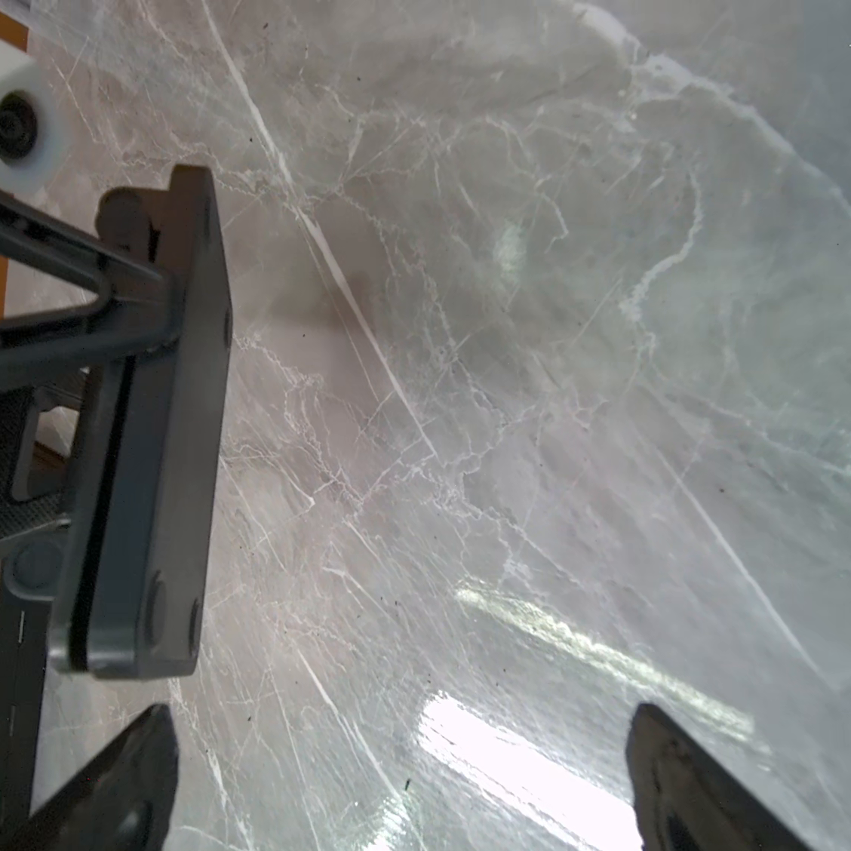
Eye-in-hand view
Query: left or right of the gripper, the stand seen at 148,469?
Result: left
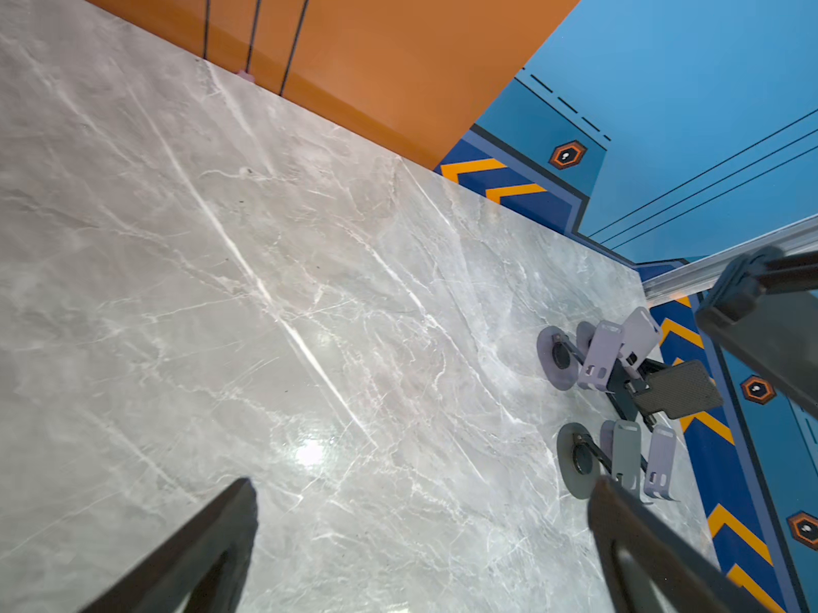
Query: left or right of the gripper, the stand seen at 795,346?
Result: right
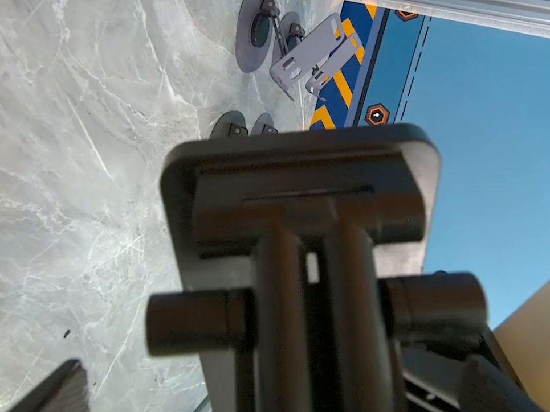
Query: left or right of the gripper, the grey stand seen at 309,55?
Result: right
